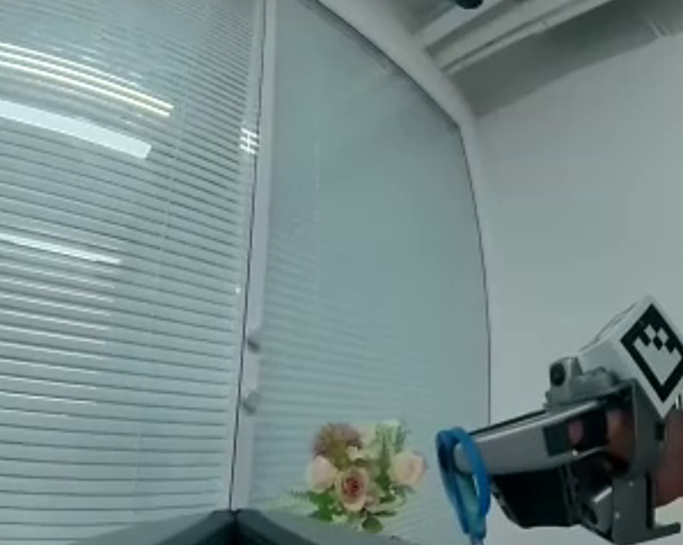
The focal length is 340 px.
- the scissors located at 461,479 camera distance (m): 0.209
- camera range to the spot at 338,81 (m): 1.070
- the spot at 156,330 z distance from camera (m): 0.473
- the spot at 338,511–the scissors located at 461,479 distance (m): 0.219
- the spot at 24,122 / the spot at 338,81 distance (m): 0.891
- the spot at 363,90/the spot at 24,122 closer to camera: spot at 24,122
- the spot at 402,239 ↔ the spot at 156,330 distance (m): 0.770
